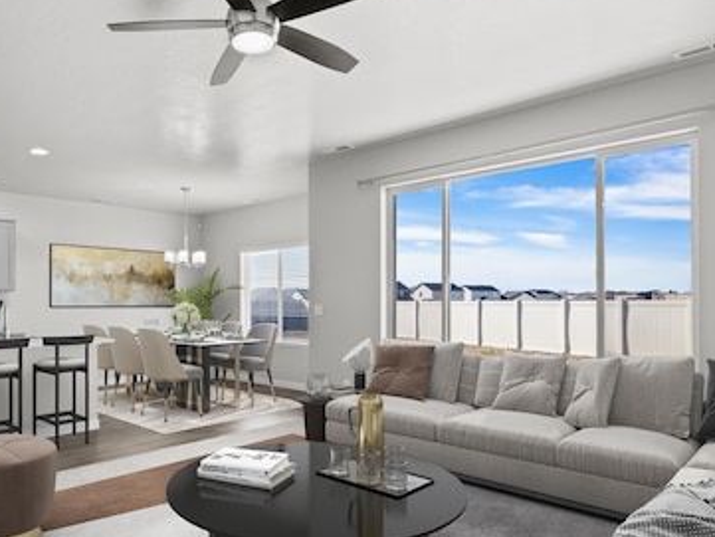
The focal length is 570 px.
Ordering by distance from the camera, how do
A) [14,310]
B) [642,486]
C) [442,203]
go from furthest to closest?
[14,310], [442,203], [642,486]

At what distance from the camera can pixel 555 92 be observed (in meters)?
4.48

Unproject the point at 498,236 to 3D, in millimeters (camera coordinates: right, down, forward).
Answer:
(1155, -259, 5206)

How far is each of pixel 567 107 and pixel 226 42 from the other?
8.63ft

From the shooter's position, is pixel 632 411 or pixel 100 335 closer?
pixel 632 411

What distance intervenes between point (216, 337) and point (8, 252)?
2895 mm

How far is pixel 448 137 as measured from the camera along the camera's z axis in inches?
206

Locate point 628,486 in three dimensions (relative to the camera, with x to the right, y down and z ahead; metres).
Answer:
(1.35, 1.13, 3.15)

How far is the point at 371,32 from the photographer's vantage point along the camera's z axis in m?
3.27

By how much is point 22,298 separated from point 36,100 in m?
4.11

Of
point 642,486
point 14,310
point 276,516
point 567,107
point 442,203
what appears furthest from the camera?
point 14,310

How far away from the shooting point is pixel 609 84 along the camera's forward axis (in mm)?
4389

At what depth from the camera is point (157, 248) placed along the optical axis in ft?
28.5

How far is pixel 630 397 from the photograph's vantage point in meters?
3.70

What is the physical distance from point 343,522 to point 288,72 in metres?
2.79

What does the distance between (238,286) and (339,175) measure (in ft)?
11.2

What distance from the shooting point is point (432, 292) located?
5490 mm

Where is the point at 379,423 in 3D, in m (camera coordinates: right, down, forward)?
(0.08, 0.69, 2.56)

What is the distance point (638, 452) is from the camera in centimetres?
314

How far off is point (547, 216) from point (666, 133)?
985mm

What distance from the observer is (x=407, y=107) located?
4.61 meters

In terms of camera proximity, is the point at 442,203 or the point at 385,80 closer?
the point at 385,80
